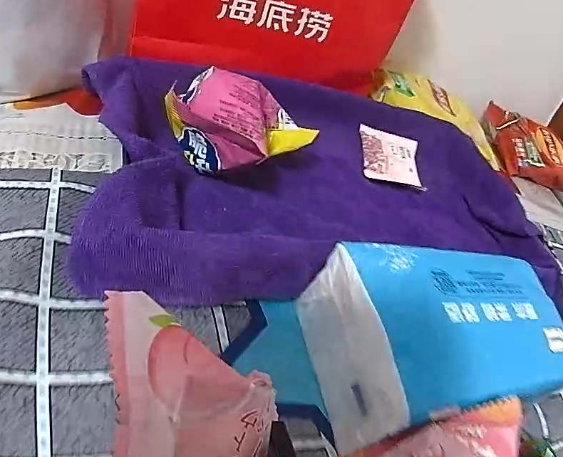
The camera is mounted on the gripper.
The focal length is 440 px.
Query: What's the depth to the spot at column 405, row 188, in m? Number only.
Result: 0.359
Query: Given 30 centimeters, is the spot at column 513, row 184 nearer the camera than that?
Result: no
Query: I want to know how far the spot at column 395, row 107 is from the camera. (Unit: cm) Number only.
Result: 42.2
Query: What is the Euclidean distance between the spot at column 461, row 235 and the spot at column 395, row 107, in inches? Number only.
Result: 5.9
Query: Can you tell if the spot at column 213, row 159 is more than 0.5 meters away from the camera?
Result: no
